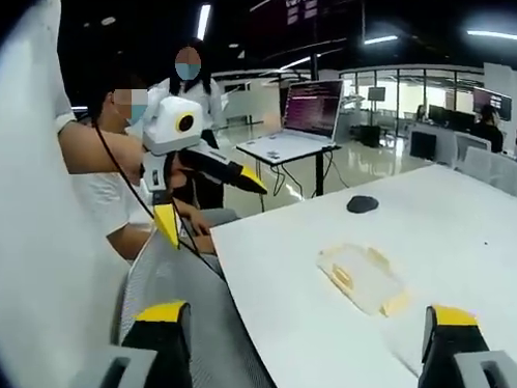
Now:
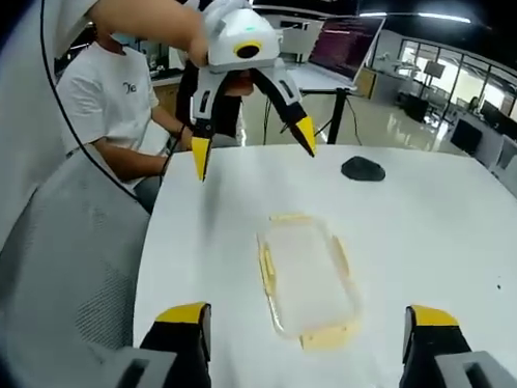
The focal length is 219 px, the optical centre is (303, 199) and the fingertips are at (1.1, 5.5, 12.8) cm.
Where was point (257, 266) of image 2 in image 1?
[329, 282]
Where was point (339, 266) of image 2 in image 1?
[379, 264]
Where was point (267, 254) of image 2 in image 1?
[338, 270]
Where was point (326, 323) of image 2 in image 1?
[391, 296]
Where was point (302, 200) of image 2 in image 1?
[332, 237]
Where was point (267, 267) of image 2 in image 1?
[342, 277]
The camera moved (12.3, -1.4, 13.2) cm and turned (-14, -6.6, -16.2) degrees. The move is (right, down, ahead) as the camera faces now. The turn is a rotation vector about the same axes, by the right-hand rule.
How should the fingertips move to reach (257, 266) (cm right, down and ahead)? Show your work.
Match in image 1: (329, 282)
Lens distortion: small
Without the rotation = (329, 282) rotated by (14, 6.6, 16.2) degrees = (336, 233)
Shift in x = 336 - 257 = 79 px
Pixels from centre = 336 - 303 = 33 px
Depth = (focal length × move right - pixels from centre × move ahead) / shift = (219 × 12.3 - 33 × 13.2) / 79 = (2693.7 - 435.6) / 79 = 2258.1 / 79 = 28.6 cm
Right of the camera ≈ -6.3 cm
Down from the camera ≈ 9.1 cm
From the fingertips = (right, down, depth) - fingertips = (-6.3, 9.1, 28.6) - (1.1, 5.5, 12.8) = (-7.4, 3.6, 15.8) cm
If I closed now, would that point be between the fingertips? no
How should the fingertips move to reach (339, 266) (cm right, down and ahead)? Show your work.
Match in image 1: (379, 264)
Lens distortion: too large to triangulate
Depth ≈ 29.3 cm
Right of the camera ≈ 5.0 cm
Down from the camera ≈ 9.3 cm
From the fingertips = (right, down, depth) - fingertips = (5.0, 9.3, 29.3) - (1.1, 5.5, 12.8) = (3.9, 3.8, 16.5) cm
If I closed now, would that point be between the fingertips? no
